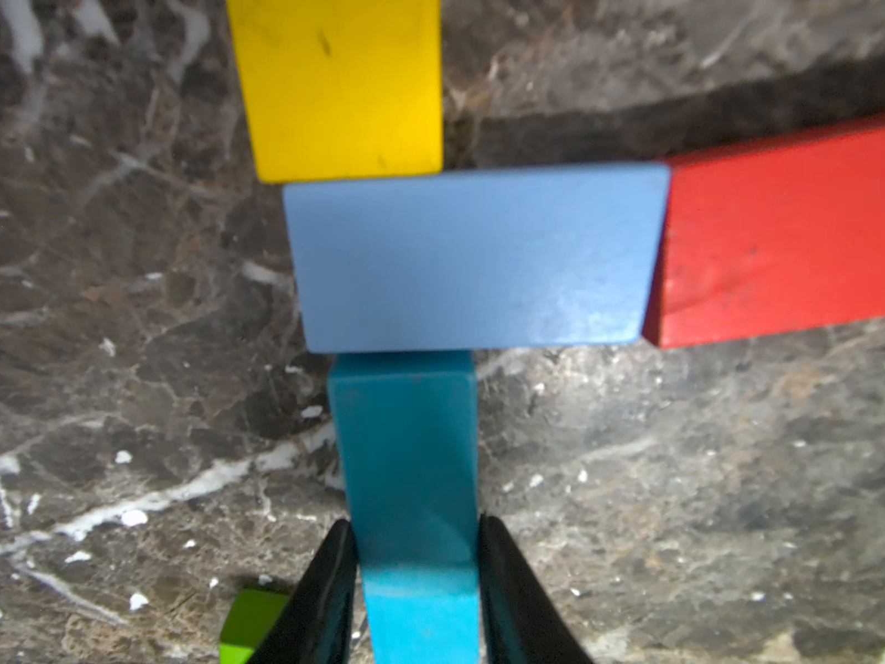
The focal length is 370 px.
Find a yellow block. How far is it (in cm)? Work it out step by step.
Location: (344, 86)
Edges: (242, 92), (441, 88)
Span in the image = sqrt((441 - 242)^2 + (92 - 88)^2) = 199 px
Physical span ≈ 2.9 cm
Distance = focal length * physical span / span in the image = 370 * 2.9 / 199 = 5.4 cm
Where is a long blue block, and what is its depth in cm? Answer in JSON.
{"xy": [407, 459], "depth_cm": 7.7}
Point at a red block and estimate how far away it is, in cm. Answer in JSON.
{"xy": [810, 241], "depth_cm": 5.7}
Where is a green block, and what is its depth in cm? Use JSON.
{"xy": [252, 620], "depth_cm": 10.7}
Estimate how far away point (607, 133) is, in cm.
6.6
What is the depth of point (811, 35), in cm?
6.0
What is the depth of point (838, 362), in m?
0.08
